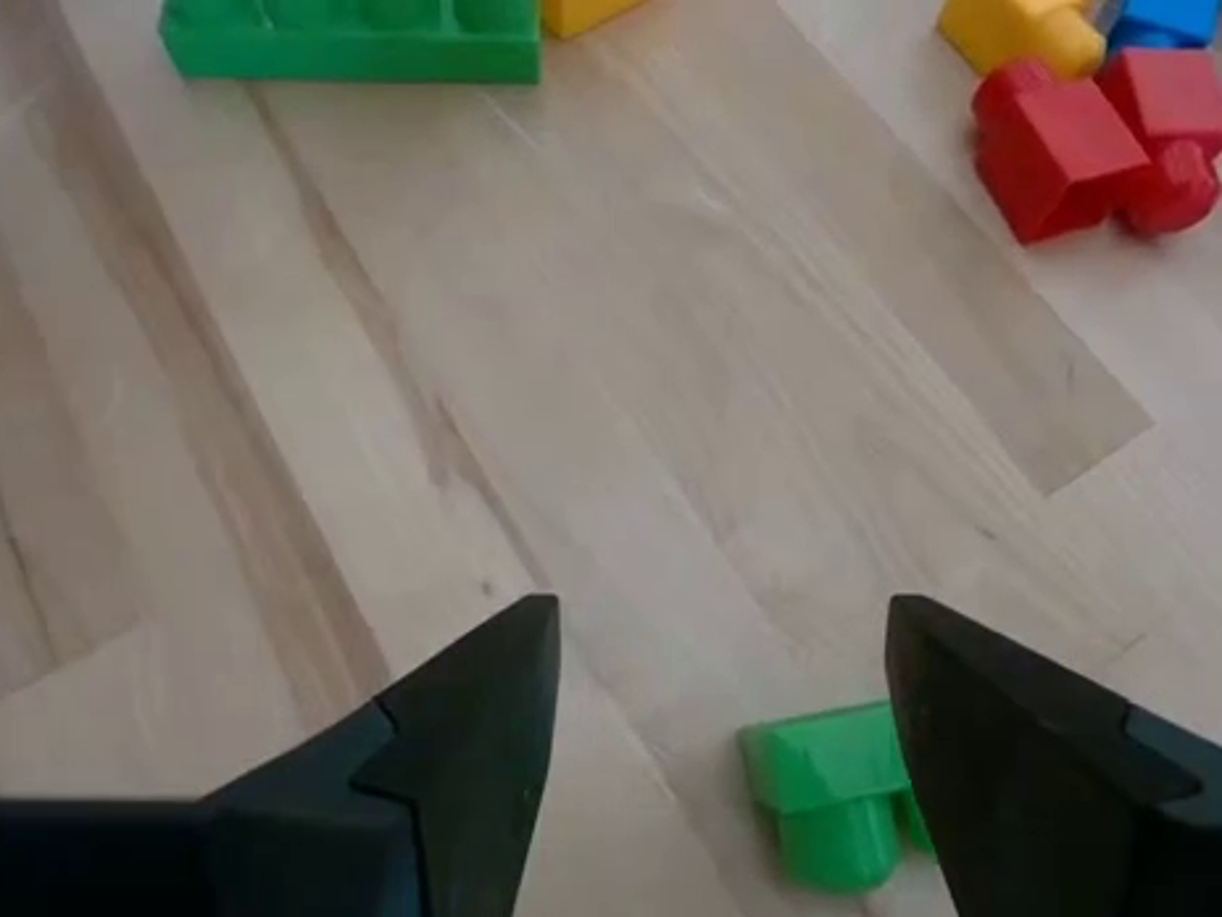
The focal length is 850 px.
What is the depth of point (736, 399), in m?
0.26
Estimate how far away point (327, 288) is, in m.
0.27
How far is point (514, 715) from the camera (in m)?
0.08
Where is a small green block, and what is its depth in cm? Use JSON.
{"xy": [830, 786], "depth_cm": 19.0}
